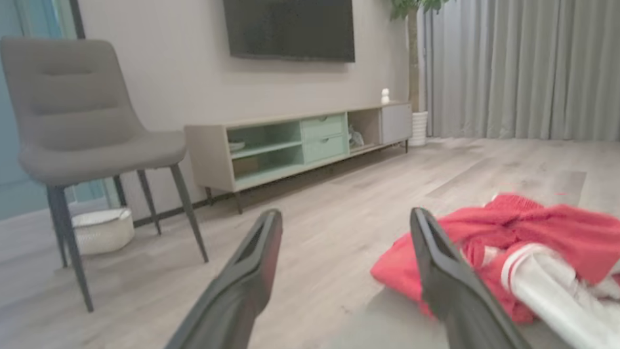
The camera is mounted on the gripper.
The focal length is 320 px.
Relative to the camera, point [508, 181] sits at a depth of 187 centimetres.
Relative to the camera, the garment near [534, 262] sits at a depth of 26 centimetres.
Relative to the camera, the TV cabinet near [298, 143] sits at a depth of 209 centimetres.
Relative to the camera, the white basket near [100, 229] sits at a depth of 149 centimetres.
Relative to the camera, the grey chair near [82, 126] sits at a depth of 131 centimetres.
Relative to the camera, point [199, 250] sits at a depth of 143 centimetres.
